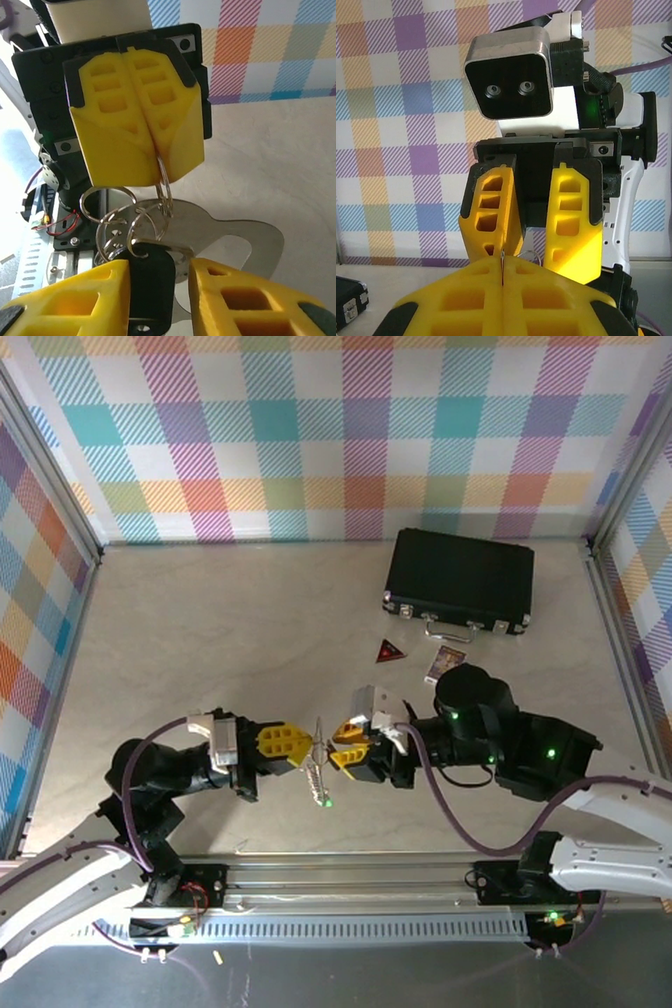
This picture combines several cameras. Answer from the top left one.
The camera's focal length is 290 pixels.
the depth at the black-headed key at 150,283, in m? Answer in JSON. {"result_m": 0.098}
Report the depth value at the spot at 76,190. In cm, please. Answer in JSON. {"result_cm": 41.0}
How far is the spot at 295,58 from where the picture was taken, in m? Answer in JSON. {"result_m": 0.719}
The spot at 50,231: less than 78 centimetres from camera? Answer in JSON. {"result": true}
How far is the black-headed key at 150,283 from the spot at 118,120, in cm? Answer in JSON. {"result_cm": 5.7}
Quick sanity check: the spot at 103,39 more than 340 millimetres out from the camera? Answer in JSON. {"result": false}
